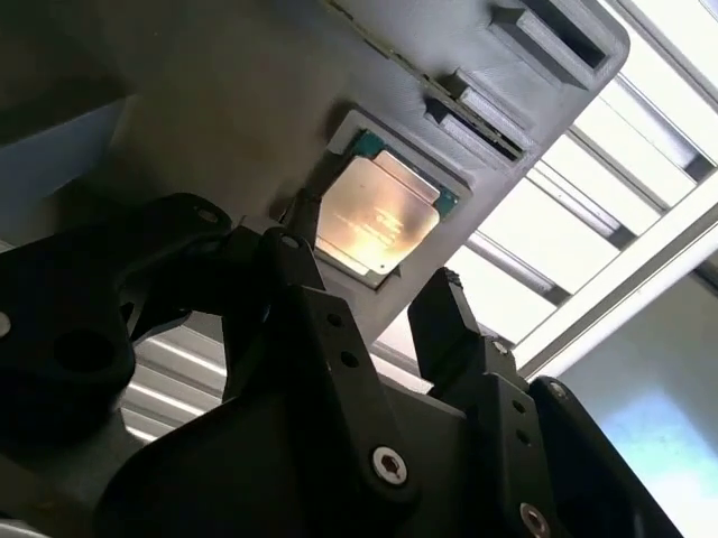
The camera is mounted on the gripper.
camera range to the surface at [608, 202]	8 in
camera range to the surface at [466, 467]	3 in
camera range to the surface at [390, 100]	7 in
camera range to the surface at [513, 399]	4 in
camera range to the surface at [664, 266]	8 in
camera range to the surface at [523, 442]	3 in
